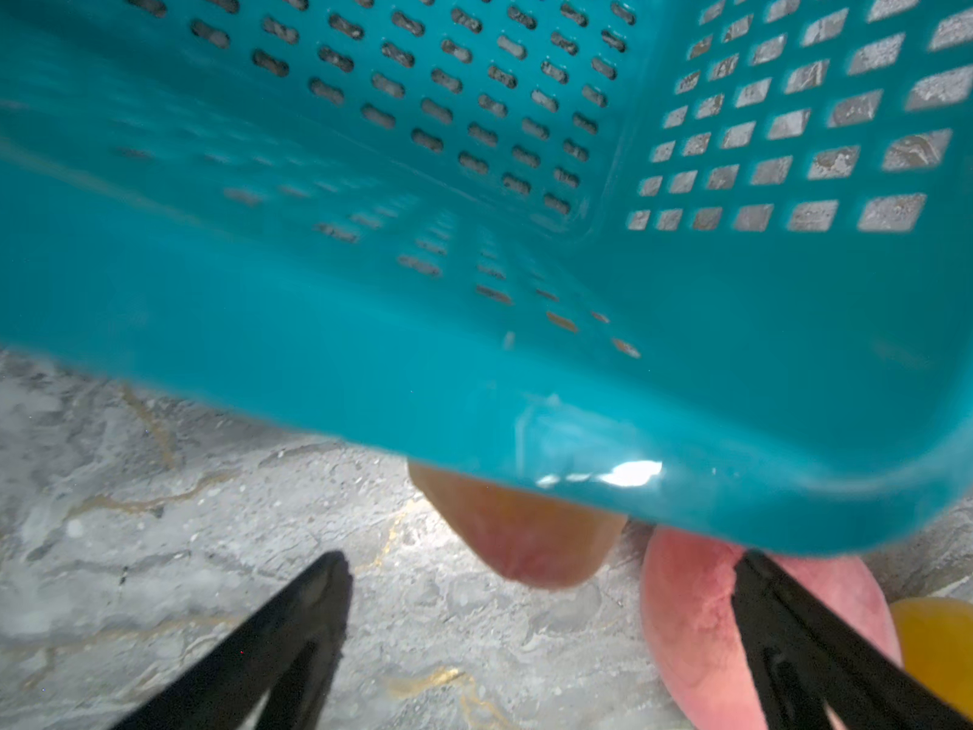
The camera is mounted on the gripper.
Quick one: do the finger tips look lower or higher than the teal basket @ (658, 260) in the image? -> In the image, the finger tips appear lower than the teal basket @ (658, 260).
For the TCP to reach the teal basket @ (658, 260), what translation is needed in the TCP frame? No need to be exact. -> 3 cm to the right, 6 cm up and 5 cm forward, relative to the hand.
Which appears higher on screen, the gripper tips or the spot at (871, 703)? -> In the 2D image, the gripper tips appear higher than the spot at (871, 703).
